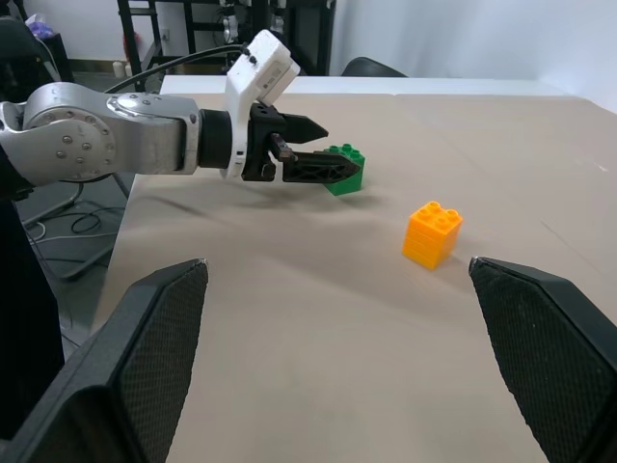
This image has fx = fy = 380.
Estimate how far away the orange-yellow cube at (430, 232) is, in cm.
30.4
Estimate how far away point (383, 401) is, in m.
0.20
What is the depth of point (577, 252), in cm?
32.5
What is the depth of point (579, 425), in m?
0.06
